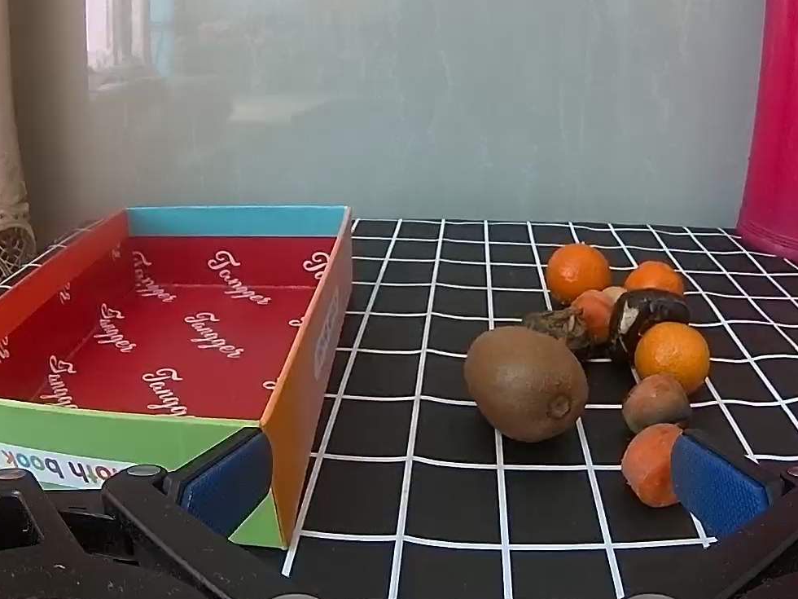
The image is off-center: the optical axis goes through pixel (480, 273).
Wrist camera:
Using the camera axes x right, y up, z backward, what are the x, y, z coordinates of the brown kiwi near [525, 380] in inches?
(0.9, -1.5, -9.8)
